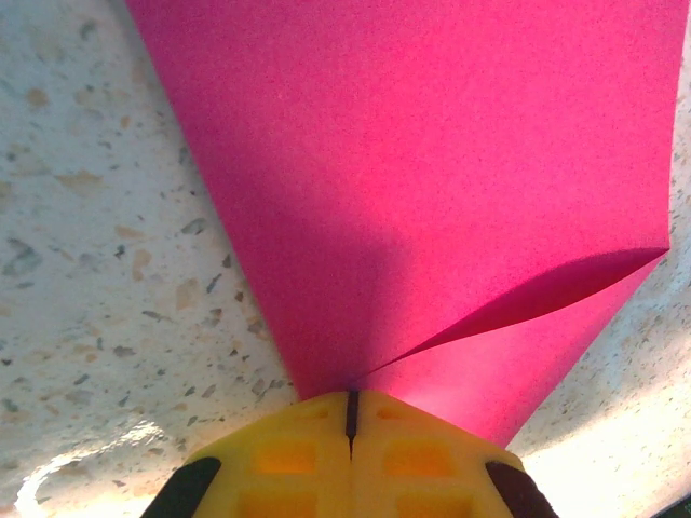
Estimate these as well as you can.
deeper object, the pink sheet @ (432, 183) vs the point at (676, 155) = The point at (676, 155).
nearest to cam (the point at (586, 449)|the point at (557, 167)) = The point at (557, 167).
farther one between the point at (380, 371) and the point at (375, 26) = The point at (380, 371).
the point at (640, 33) observed depth = 7.8cm.
estimated 3D distance, the pink sheet @ (432, 183) to the point at (676, 155) = 7.3cm.
